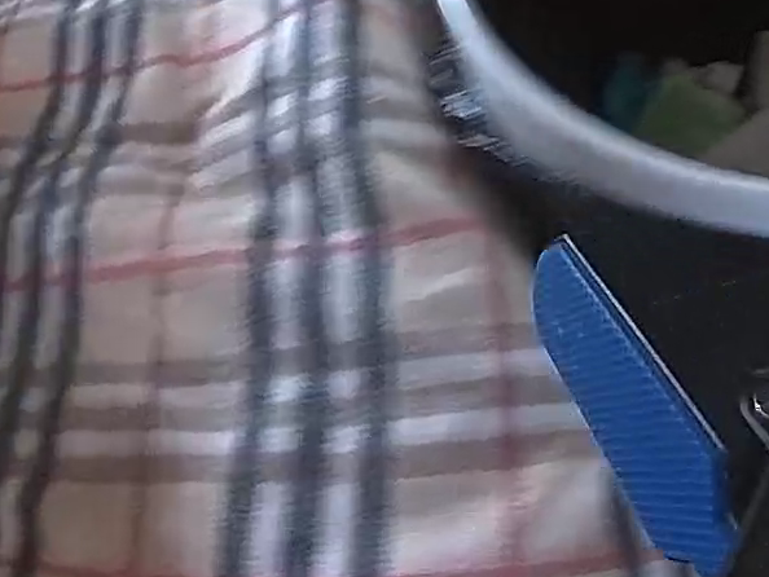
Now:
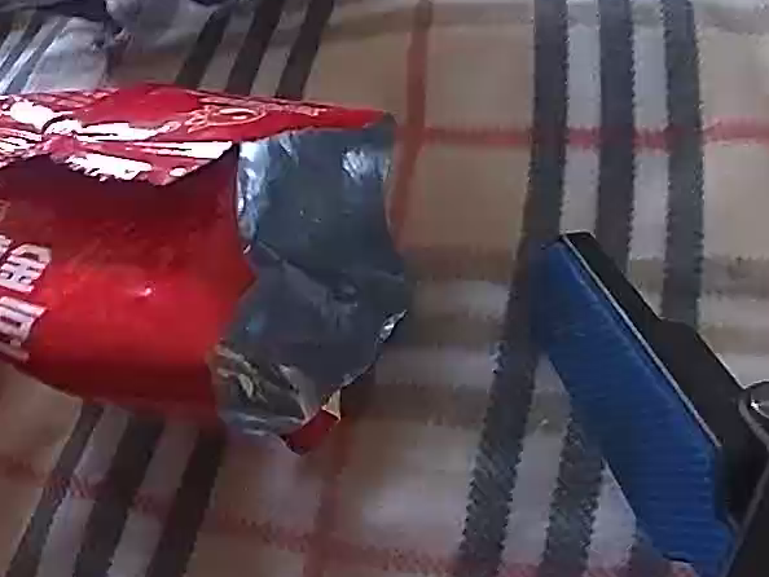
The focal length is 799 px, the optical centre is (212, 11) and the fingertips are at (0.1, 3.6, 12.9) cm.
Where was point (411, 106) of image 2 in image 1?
out of view
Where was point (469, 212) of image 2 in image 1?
[12, 120]
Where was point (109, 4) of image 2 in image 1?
out of view
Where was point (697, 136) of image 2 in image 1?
[135, 66]
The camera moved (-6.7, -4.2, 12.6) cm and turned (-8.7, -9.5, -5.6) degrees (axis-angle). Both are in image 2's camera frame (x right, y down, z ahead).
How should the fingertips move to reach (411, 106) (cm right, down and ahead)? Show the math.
Match in image 1: out of view, so can't triangulate
Depth ≈ 14.6 cm
Right of the camera = (x − centre x) × depth / focal length = (411 − 212) × 14.6 / 799 = 3.6 cm
Down from the camera = (y − centre y) × depth / focal length = (106 − 11) × 14.6 / 799 = 1.7 cm
From the fingertips = (right, down, depth) − fingertips = (3.6, 1.7, 14.6) − (0.1, 3.6, 12.9) = (3.5, -1.9, 1.7) cm
Is that point where the fingertips would close? no
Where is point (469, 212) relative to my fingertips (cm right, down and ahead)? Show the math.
Match in image 1: (12, 120)
Lens distortion: too large to triangulate
Depth ≈ 12.8 cm
Right of the camera ≈ 4.4 cm
Down from the camera ≈ 3.4 cm
From the fingertips = (right, down, depth) − fingertips = (4.4, 3.4, 12.8) − (0.1, 3.6, 12.9) = (4.3, -0.2, -0.1) cm
Is that point where the fingertips would close? maybe
